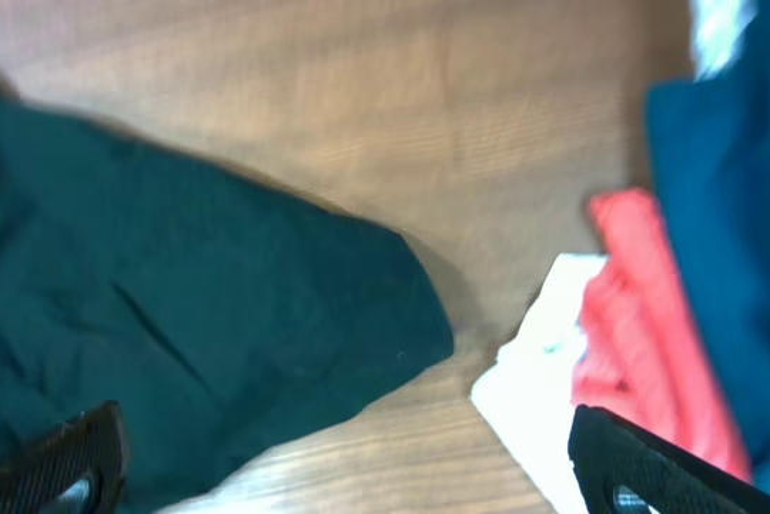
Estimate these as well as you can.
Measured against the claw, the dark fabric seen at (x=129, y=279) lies left.
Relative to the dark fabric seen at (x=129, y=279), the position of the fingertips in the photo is lower.
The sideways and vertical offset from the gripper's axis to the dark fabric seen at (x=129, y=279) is 6.0 inches to the left and 2.7 inches down.
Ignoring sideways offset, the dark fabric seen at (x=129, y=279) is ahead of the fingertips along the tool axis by 7.7 inches.
